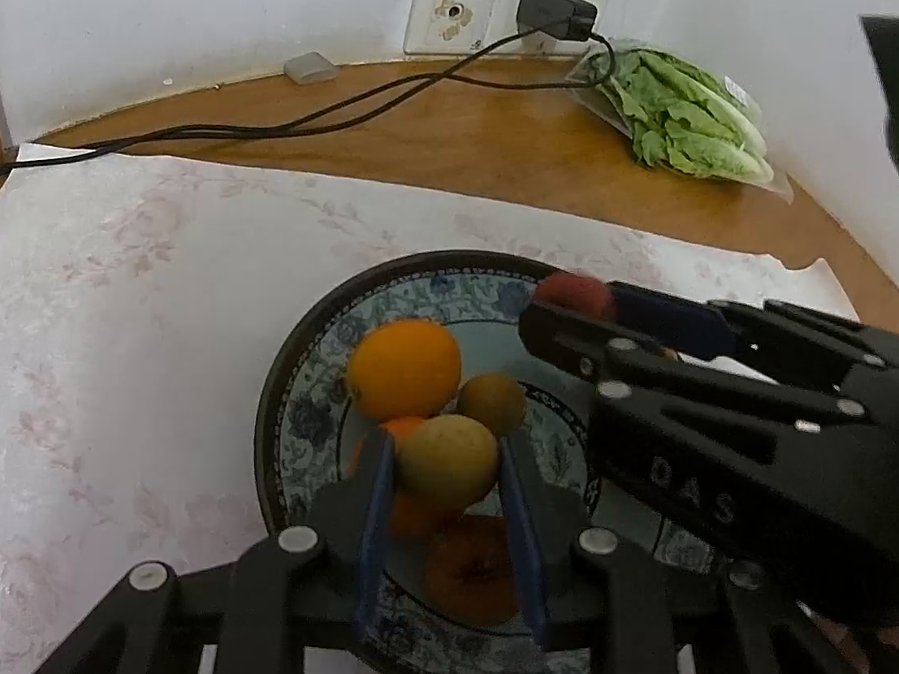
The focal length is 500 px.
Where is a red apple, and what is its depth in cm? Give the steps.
Pixel: (569, 291)
Endpoints: (541, 281), (614, 304)
Size in the image = sqrt((614 - 541)^2 + (304 - 281)^2) = 77 px
Real size ≈ 2.7 cm
Distance = focal length * real size / size in the image = 500 * 2.7 / 77 = 17.5 cm
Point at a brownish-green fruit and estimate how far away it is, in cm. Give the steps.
Pixel: (492, 405)
Endpoints: (464, 382), (523, 420)
Size in the image = sqrt((523 - 464)^2 + (420 - 382)^2) = 70 px
Real size ≈ 2.3 cm
Distance = focal length * real size / size in the image = 500 * 2.3 / 70 = 16.4 cm
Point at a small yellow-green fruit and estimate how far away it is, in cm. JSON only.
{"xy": [447, 466], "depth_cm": 11.2}
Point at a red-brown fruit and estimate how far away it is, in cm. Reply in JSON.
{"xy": [472, 568], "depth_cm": 11.8}
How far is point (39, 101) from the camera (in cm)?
22.2
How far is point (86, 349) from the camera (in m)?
0.15
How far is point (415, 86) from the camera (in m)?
0.37
